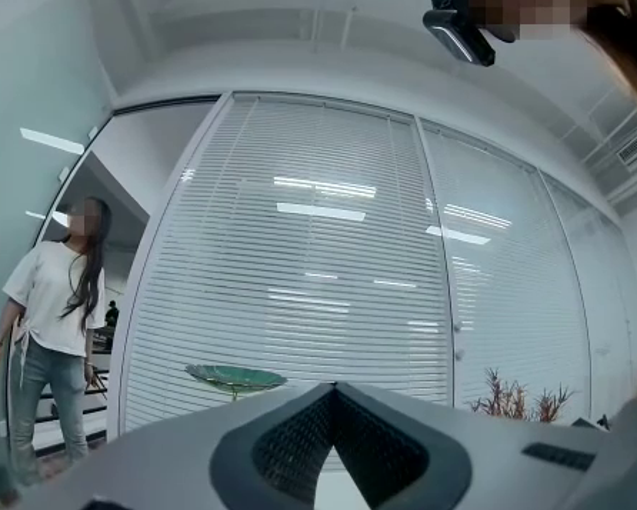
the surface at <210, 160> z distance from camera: 92.3 cm
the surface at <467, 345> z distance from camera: 65.1 cm
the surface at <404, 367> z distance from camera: 61.3 cm
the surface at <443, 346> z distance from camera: 64.5 cm
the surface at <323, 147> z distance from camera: 100.7 cm
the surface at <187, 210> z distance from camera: 80.0 cm
